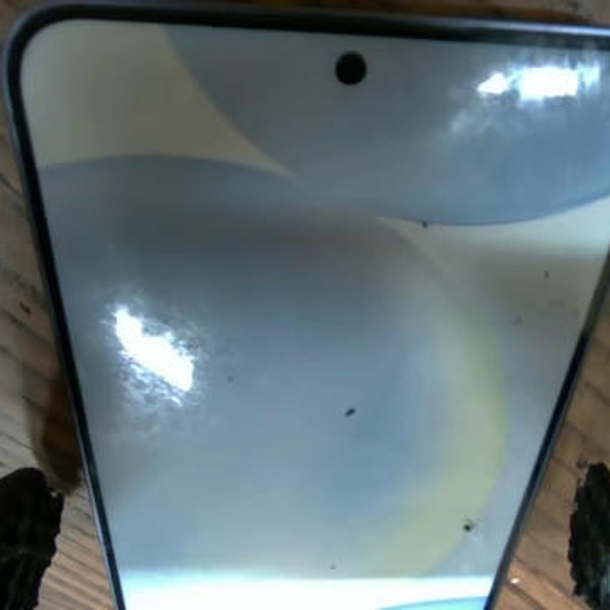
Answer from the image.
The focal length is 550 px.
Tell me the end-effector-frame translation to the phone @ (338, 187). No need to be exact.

right: 0 centimetres; up: 6 centimetres; back: 0 centimetres

